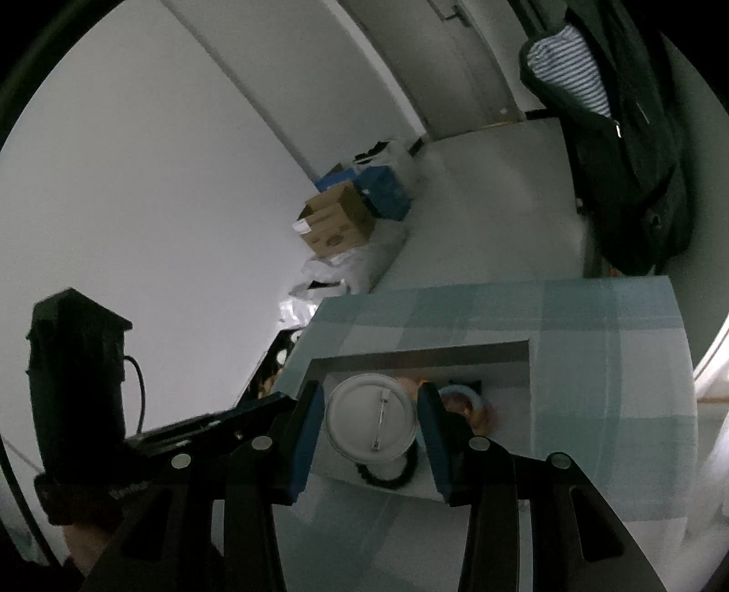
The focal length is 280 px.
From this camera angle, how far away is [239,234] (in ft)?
3.268

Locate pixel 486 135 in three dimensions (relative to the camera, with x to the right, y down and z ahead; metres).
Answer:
(0.851, -1.337, 1.637)

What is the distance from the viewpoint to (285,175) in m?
1.129

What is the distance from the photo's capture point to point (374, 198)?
120.1 cm

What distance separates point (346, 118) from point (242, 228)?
1.037 metres

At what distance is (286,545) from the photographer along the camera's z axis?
0.186m

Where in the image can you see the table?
[615, 346]

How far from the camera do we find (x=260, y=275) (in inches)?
42.59

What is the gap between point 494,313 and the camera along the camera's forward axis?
24.8cm

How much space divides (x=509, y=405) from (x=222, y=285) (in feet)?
3.416

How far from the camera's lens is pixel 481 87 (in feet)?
4.892

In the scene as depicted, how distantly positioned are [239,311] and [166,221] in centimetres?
46.4

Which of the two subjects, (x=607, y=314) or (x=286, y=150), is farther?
(x=286, y=150)

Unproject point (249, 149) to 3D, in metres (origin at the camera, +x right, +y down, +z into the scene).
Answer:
(-0.525, -0.718, 0.974)

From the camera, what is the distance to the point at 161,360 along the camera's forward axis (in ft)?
2.556

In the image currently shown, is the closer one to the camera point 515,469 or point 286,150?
point 515,469

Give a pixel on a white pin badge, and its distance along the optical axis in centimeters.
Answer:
(372, 419), 11.3 centimeters

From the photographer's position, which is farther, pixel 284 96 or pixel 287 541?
pixel 284 96

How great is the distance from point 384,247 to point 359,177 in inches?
14.77
